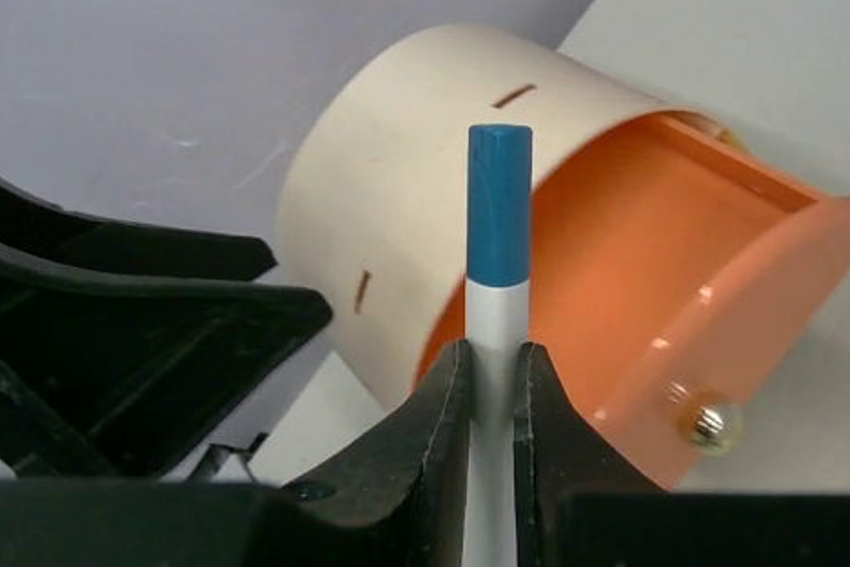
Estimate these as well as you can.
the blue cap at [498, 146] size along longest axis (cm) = 3
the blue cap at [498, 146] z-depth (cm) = 14
